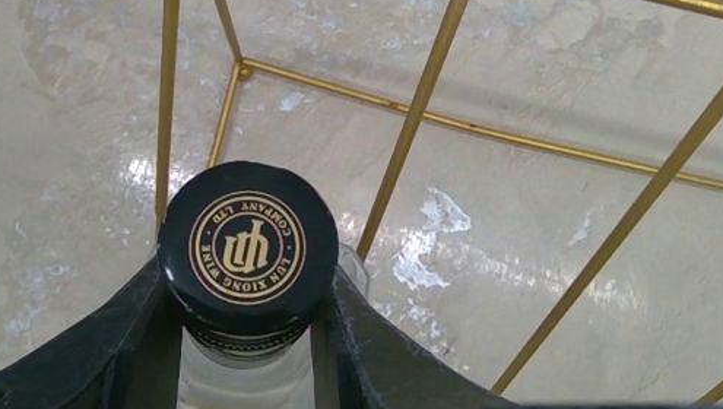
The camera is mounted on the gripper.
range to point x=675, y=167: 216 mm
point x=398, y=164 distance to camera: 222 mm
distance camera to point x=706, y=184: 396 mm
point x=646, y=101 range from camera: 396 mm
